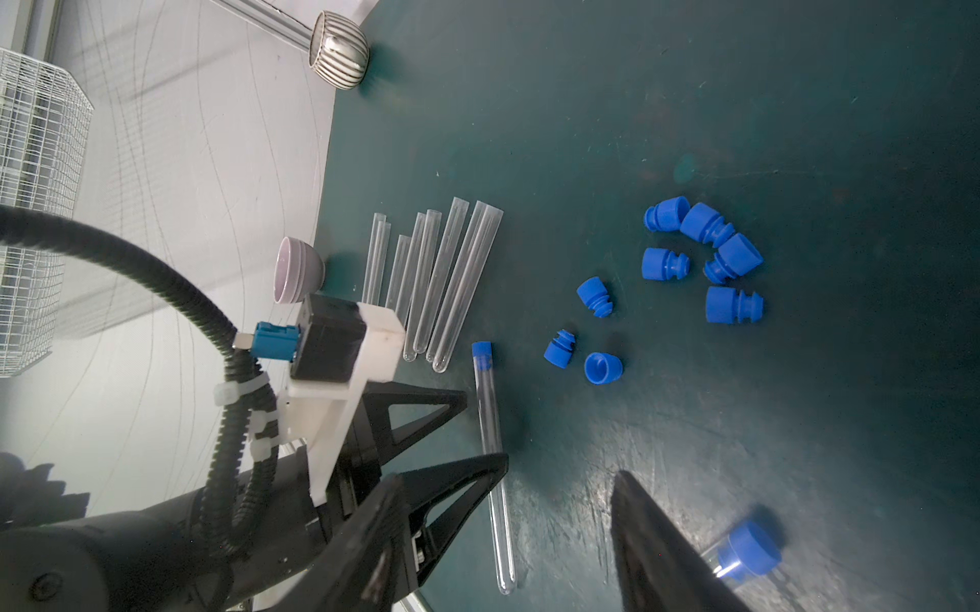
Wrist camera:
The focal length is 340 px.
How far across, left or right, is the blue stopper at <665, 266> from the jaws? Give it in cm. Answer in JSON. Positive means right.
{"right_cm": 8.4}
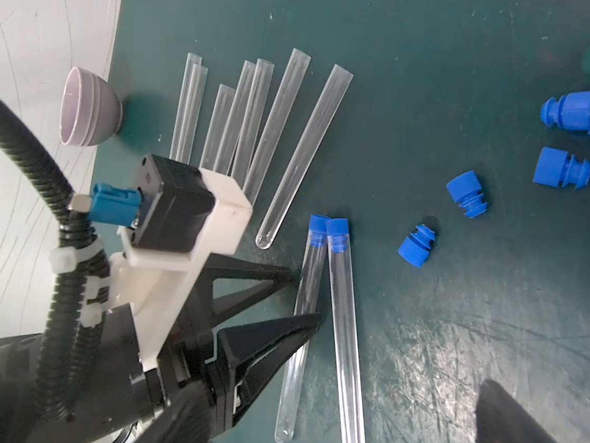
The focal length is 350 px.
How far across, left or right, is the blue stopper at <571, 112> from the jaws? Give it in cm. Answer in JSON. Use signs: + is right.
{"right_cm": 10.3}
